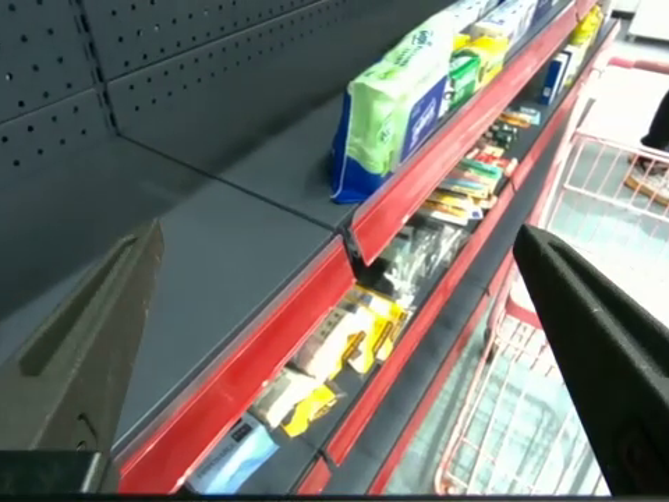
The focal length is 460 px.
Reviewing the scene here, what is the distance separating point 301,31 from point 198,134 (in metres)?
0.331

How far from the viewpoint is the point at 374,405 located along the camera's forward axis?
768 millimetres

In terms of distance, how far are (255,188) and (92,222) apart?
5.82 inches

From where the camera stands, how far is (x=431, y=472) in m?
1.136

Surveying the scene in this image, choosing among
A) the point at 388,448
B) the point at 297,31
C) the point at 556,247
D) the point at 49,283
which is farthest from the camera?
the point at 388,448

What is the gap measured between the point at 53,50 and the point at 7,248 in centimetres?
20.2

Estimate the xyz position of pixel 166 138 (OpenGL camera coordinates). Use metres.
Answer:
(-0.189, 0.125, -0.505)

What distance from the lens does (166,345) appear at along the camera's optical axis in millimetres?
292

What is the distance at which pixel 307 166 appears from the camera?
0.452m

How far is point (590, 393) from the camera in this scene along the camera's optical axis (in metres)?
0.102

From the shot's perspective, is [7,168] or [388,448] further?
[388,448]

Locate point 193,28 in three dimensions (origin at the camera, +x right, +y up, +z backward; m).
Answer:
(-0.174, 0.273, -0.556)

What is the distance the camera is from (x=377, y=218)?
0.412 metres

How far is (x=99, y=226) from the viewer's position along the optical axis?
391 millimetres

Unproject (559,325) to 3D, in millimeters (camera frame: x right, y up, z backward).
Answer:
(54, -18, -114)

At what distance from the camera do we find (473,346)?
140.4 cm

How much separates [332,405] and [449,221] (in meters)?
0.505

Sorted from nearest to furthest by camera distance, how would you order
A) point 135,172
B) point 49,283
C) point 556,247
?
point 556,247, point 49,283, point 135,172

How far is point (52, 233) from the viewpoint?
0.387m

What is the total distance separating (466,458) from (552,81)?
3.634ft

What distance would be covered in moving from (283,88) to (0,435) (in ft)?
1.960

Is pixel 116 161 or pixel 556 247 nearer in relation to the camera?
pixel 556 247

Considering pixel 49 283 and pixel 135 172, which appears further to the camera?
pixel 135 172
